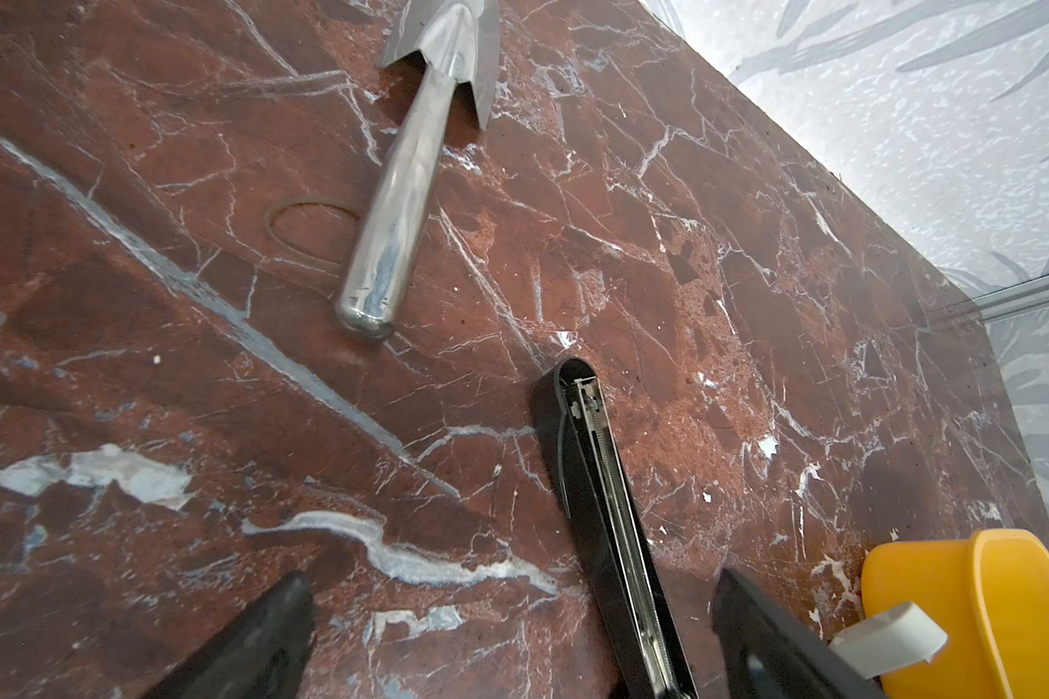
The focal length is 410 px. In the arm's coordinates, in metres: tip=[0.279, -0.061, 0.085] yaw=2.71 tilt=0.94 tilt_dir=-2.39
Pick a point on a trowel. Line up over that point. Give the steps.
Trowel: pixel (448, 28)
Spot straight below the gripper: (416, 573)
Offset right in the picture ≈ -0.013 m (measured in the arm's xy plane; from this camera angle, the point appears right of the landing spot)
Offset up in the picture ≈ 0.246 m
Picture right, in the arm's axes = (cos(yaw), sin(yaw)) = (cos(2.71), sin(2.71)) = (-0.908, 0.418)
Picture up, in the arm's axes = (-sin(yaw), cos(yaw)) = (-0.418, -0.908)
Move = offset right × picture right + offset up × picture up = -0.013 × (-0.908, 0.418) + 0.246 × (-0.418, -0.908) = (-0.091, -0.229) m
Goal = tip + move = (0.279, -0.061) + (-0.091, -0.229) = (0.188, -0.290) m
Length of the move = √((-0.091)² + (-0.229)²) = 0.246 m
Lined up already (within 0.02 m)? 0.246 ≥ 0.02, so no
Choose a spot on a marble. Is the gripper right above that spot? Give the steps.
Marble: pixel (181, 445)
Spot straight below the gripper: (416, 573)
Offset right in the picture ≈ -0.083 m
Offset up in the picture ≈ 0.039 m
Picture right, in the arm's axes = (cos(yaw), sin(yaw)) = (cos(2.71), sin(2.71)) = (-0.908, 0.418)
Picture up, in the arm's axes = (-sin(yaw), cos(yaw)) = (-0.418, -0.908)
Move = offset right × picture right + offset up × picture up = -0.083 × (-0.908, 0.418) + 0.039 × (-0.418, -0.908) = (0.059, -0.070) m
Goal = tip + move = (0.279, -0.061) + (0.059, -0.070) = (0.338, -0.131) m
Length of the move = √(0.059² + (-0.070)²) = 0.092 m
Lined up (within 0.02 m)? 0.092 ≥ 0.02, so no
